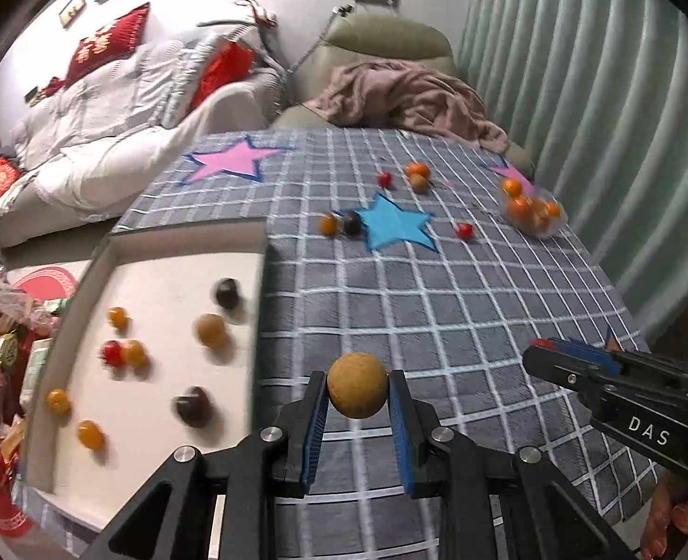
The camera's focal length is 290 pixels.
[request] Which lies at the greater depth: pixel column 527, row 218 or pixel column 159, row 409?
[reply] Pixel column 527, row 218.
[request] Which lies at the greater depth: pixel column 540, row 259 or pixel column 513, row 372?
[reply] Pixel column 540, row 259.
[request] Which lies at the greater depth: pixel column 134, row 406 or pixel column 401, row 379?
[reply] Pixel column 134, row 406.
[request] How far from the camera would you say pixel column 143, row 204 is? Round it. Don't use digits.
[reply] Thirty-six centimetres.
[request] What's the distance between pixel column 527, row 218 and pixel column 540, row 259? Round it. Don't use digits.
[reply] Six centimetres.
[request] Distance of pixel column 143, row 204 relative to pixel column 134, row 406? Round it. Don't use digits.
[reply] Thirty-three centimetres.
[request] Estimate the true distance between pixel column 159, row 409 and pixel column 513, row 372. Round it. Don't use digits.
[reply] Twenty-nine centimetres.
